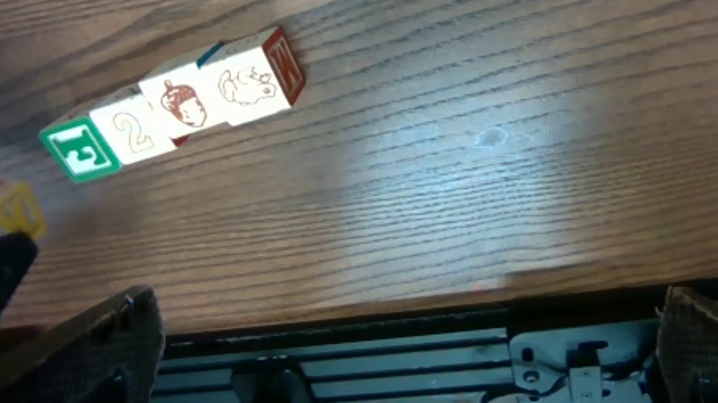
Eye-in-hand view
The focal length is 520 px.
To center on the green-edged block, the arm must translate left.
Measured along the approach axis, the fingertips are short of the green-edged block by 140mm.
